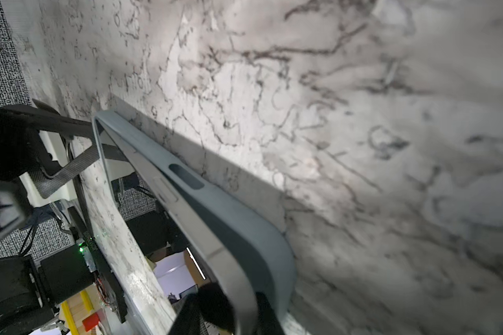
<question>need to line the fingers up with the marble seen at column 377, row 80, which way, left or right?</question>
<answer>right</answer>
<question>In the end effector's frame, where vertically is the marble seen at column 377, row 80 compared with the gripper's line of pointing?</question>
<answer>up 0.077 meters</answer>
